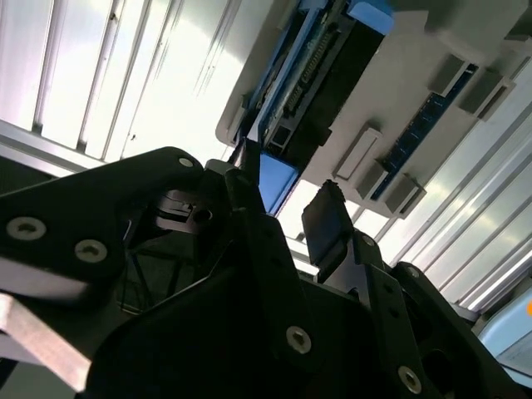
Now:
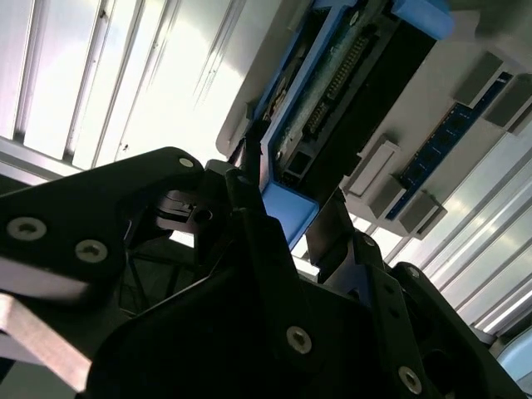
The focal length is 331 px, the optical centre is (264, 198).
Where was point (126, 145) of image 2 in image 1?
[134, 136]
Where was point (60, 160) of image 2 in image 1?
[74, 149]
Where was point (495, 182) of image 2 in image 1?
[471, 166]
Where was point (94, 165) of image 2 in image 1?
[104, 154]
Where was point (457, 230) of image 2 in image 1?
[439, 212]
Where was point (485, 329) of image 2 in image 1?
[469, 307]
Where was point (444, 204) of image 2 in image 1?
[425, 187]
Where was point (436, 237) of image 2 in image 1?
[419, 217]
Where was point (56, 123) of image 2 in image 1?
[70, 115]
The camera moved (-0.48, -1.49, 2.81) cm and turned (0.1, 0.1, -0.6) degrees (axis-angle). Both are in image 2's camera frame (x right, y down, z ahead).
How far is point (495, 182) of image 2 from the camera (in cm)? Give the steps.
In image 1: (471, 166)
Lens distortion: small
Corrected for the turn = (471, 166) rotated by (-0.1, -0.1, 0.6) degrees = (470, 169)
Disparity in x = 470 - 495 = -25 px
Pixels from centre = 470 - 264 = 206 px
Depth = (focal length · move right - pixels from centre · move ahead) / disparity = (331 · (-0.48) - 206 · 2.81) / (-25) = (-158.88 - 578.86) / (-25) = -737.74 / (-25) = 29.5 cm
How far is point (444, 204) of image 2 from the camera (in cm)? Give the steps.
In image 1: (425, 187)
Lens distortion: small
Corrected for the turn = (425, 187) rotated by (-0.1, -0.1, 0.6) degrees = (424, 189)
Disparity in x = 424 - 444 = -20 px
Pixels from centre = 424 - 264 = 160 px
Depth = (focal length · move right - pixels from centre · move ahead) / disparity = (331 · (-0.48) - 160 · 2.81) / (-20) = (-158.88 - 449.6) / (-20) = -608.48 / (-20) = 30.4 cm
